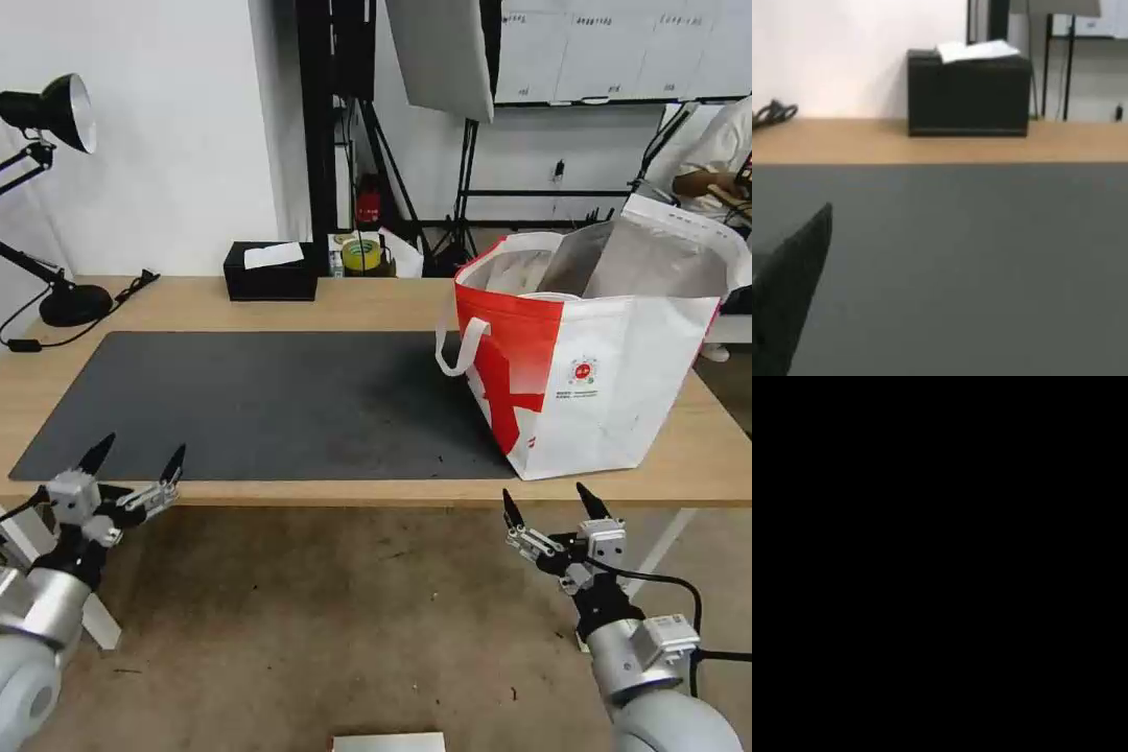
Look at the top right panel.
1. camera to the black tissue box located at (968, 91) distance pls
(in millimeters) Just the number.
641
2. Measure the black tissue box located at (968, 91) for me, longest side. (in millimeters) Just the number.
196
